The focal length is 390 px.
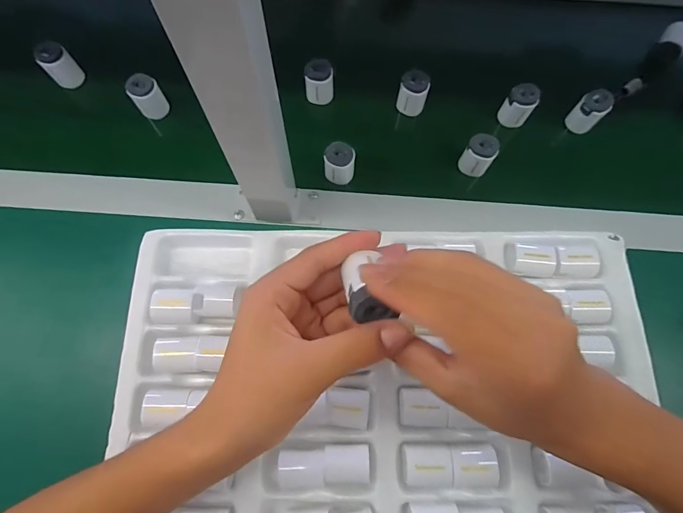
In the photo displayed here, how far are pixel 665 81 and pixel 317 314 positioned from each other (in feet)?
1.659

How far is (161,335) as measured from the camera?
0.344 metres

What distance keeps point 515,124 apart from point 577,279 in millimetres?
187

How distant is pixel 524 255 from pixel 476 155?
0.372 ft

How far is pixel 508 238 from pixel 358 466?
0.240 meters

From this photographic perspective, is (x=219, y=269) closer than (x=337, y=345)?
No

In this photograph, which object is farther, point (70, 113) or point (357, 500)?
point (70, 113)

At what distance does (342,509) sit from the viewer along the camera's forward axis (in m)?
0.307

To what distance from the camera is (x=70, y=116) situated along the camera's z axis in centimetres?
66.8

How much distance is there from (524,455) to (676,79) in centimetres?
46.0

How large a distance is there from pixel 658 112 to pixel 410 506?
20.29 inches

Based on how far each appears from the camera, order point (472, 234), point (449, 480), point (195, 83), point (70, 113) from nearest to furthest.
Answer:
point (195, 83) < point (449, 480) < point (472, 234) < point (70, 113)

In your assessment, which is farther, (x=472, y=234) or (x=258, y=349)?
(x=472, y=234)

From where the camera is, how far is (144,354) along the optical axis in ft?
1.106

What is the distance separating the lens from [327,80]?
1.396 feet

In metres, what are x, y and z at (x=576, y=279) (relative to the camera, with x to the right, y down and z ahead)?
(0.217, 0.021, 0.361)

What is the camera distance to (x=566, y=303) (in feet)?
1.143

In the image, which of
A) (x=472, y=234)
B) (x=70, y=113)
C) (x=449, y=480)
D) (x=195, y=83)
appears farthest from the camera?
(x=70, y=113)

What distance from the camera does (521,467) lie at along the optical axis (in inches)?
12.45

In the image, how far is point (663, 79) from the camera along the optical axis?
0.460 meters

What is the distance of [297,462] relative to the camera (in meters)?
0.303

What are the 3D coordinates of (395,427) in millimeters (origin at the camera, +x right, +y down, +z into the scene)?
(45, 141, 324)

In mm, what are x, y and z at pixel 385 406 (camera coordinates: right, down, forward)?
(37, 126, 328)
